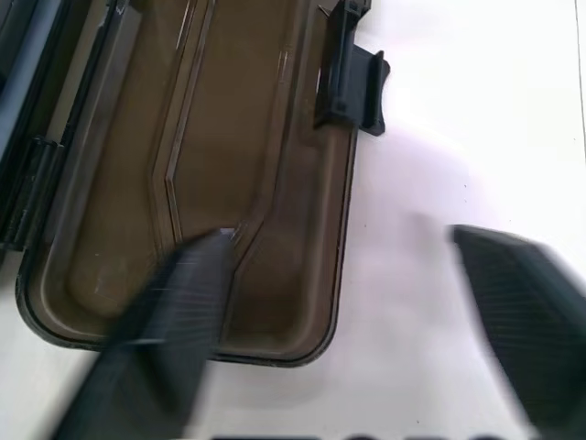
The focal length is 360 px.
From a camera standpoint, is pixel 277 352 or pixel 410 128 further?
pixel 410 128

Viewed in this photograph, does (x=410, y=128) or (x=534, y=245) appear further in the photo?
(x=410, y=128)

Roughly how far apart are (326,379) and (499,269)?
60 mm

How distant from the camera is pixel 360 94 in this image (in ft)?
0.42

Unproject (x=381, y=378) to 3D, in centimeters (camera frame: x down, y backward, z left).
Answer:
(5.1, -11.5, -2.9)

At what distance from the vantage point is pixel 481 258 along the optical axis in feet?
0.29

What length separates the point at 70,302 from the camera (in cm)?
8.9

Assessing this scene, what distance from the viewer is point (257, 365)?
0.10m

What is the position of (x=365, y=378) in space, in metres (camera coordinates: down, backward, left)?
(0.050, -0.113, -0.024)

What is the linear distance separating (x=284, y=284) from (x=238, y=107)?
0.203 feet

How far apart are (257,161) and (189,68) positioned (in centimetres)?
4.0

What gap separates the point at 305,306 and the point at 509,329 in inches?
2.11

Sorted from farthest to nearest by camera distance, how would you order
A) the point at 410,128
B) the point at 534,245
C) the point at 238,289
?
1. the point at 410,128
2. the point at 238,289
3. the point at 534,245

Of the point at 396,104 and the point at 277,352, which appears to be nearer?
the point at 277,352

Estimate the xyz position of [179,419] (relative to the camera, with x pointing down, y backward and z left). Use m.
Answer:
(0.037, -0.066, 0.020)

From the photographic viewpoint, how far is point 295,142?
0.416ft

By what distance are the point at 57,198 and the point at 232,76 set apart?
0.07 m

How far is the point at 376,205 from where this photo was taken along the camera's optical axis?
133 mm

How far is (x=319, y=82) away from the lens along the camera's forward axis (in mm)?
136

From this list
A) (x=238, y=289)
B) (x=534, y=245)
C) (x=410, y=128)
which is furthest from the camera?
(x=410, y=128)

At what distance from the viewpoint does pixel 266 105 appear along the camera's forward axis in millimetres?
127

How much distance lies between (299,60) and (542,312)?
0.11m

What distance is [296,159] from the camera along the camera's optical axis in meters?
0.12
